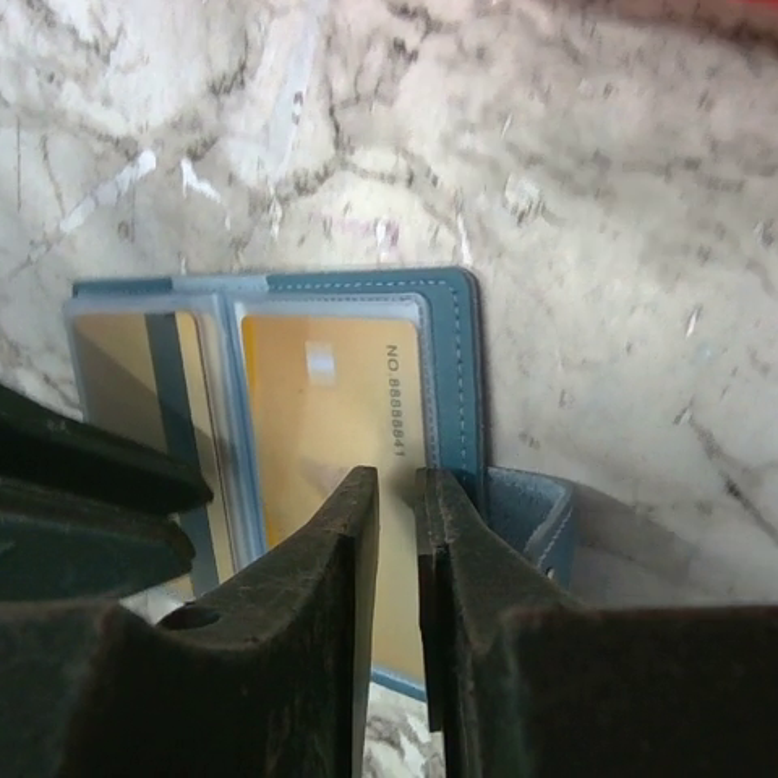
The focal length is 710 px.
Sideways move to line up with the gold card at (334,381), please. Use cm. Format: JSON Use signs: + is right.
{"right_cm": -1.6}
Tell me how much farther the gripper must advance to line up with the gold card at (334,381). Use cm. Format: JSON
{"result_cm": 2.4}
